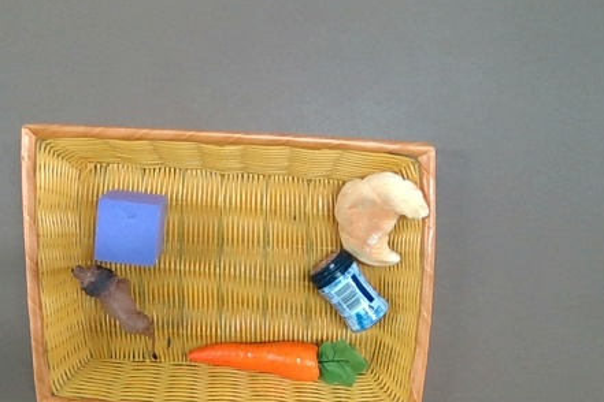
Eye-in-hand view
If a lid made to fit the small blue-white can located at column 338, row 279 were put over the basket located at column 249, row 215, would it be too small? yes
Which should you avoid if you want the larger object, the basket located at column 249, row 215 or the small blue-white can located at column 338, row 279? the small blue-white can
